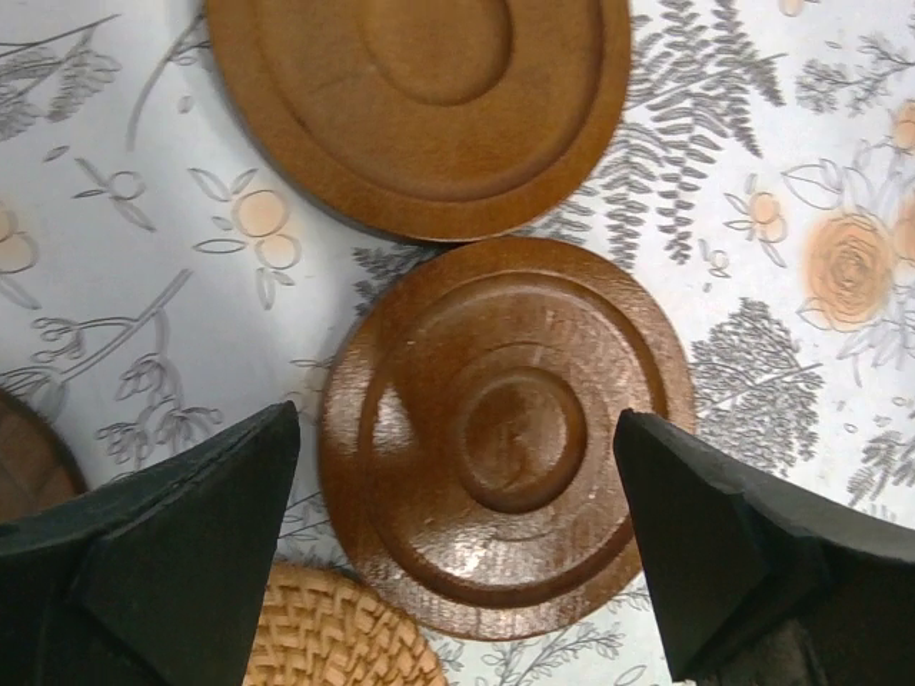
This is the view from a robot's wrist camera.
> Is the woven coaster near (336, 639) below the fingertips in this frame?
yes
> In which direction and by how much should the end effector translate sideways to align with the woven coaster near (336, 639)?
3.2 centimeters left
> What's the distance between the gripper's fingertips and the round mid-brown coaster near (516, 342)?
3.1 centimeters
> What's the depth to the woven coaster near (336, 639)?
15.9 centimeters
